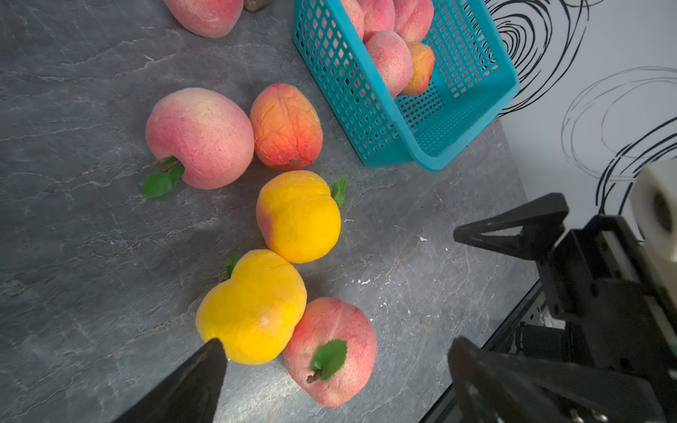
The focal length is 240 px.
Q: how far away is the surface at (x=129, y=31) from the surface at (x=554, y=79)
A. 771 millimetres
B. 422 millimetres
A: A.
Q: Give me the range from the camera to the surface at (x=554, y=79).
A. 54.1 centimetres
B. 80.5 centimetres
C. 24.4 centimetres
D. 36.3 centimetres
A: A.
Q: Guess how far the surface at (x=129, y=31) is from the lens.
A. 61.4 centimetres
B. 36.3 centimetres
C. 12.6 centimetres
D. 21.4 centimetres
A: D.
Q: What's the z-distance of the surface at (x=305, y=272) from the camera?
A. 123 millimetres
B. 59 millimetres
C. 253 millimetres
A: C.
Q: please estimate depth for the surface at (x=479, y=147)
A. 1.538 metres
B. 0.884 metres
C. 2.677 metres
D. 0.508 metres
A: D.
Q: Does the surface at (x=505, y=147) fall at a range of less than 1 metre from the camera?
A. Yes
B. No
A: A.
